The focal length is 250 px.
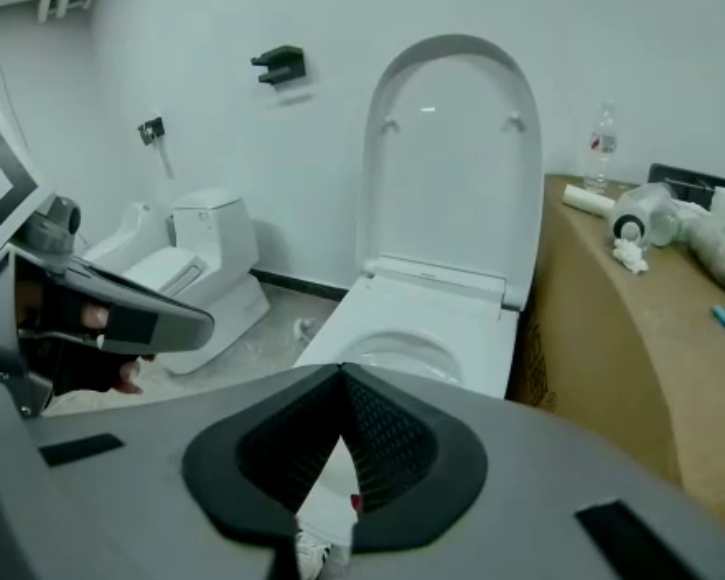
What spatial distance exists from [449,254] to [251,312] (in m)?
0.968

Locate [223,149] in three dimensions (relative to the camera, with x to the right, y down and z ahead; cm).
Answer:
(-66.6, -65.5, 95.1)

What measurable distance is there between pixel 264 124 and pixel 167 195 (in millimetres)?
1139

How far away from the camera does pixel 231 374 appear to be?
3.103 ft

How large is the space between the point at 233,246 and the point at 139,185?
62.28 inches

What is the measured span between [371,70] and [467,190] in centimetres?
50.2

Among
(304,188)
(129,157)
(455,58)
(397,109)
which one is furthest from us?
(129,157)

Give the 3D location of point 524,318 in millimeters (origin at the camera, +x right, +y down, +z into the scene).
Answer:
(370, 76, 526)

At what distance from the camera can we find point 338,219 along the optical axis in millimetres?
961

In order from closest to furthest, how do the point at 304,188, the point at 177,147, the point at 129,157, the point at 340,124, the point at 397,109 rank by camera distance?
the point at 397,109, the point at 340,124, the point at 304,188, the point at 177,147, the point at 129,157

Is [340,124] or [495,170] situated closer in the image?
[495,170]

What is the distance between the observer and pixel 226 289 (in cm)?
97.8

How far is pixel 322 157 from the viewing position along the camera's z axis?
2.668ft

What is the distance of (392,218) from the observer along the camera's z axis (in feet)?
1.849

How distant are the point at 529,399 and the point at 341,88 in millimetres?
953

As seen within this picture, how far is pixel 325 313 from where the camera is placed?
1.185 m

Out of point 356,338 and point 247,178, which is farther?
point 247,178

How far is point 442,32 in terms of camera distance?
0.438 metres

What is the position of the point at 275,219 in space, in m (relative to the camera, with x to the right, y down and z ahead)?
(-0.409, -0.324, 1.091)

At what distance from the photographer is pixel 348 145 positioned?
0.753 meters

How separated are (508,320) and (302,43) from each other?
3.291 feet

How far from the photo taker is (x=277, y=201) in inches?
40.18
